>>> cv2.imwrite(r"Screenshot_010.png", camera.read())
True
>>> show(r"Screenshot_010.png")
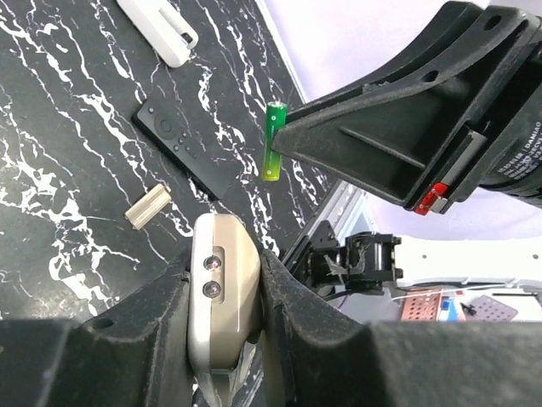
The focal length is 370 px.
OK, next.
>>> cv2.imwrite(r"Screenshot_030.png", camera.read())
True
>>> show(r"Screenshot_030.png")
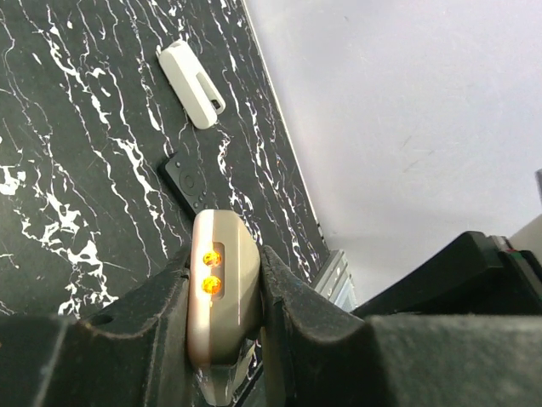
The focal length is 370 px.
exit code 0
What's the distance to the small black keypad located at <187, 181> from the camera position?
41.7 cm

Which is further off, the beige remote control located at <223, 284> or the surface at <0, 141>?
the surface at <0, 141>

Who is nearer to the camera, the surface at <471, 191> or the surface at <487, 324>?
the surface at <487, 324>

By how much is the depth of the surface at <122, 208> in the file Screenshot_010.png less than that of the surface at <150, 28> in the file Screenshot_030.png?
6.4 cm

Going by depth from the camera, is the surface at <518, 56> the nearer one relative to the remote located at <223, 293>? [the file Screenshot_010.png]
no

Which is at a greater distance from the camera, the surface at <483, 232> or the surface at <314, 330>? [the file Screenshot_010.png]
the surface at <483, 232>

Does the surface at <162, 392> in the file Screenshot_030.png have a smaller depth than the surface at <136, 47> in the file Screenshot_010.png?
yes

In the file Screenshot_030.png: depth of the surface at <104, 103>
35.0 cm

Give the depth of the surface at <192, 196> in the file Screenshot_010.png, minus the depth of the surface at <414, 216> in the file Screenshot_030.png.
-29.9 cm

